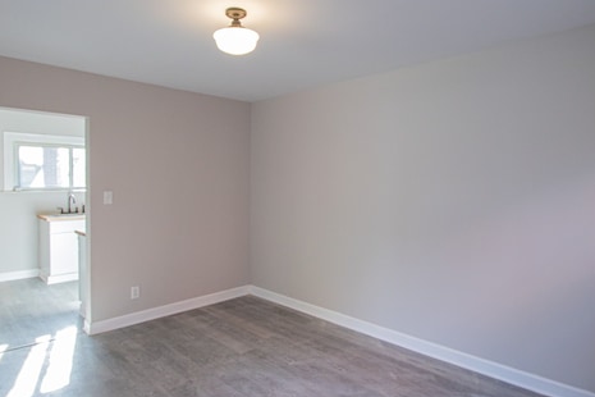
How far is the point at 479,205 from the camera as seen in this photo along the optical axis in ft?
10.2

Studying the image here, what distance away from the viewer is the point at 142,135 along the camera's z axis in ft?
12.9

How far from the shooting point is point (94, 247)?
3.66 metres

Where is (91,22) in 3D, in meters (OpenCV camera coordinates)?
(-1.28, -1.09, 2.36)

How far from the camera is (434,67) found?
10.8ft

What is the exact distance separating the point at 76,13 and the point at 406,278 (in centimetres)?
317

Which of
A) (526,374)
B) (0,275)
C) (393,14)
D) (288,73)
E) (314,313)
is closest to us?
(393,14)

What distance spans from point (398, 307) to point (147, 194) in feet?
8.74

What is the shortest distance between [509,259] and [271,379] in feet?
6.39

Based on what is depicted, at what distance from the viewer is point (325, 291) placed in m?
4.22

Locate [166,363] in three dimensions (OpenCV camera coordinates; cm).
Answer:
(-105, 131, 318)

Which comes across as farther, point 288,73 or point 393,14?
point 288,73

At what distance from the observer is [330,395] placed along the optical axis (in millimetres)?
2812

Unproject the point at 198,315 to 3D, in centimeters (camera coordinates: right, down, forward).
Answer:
(-106, 124, 425)

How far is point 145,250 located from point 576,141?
3.75 metres

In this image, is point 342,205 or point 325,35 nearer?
point 325,35

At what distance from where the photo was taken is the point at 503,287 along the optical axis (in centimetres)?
303

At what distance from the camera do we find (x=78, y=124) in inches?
230

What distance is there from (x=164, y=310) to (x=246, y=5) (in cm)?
326

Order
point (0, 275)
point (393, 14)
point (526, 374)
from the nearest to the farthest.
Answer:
1. point (393, 14)
2. point (526, 374)
3. point (0, 275)

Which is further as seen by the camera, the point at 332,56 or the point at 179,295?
the point at 179,295

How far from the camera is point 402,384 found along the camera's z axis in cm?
297

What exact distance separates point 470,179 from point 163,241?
301 centimetres
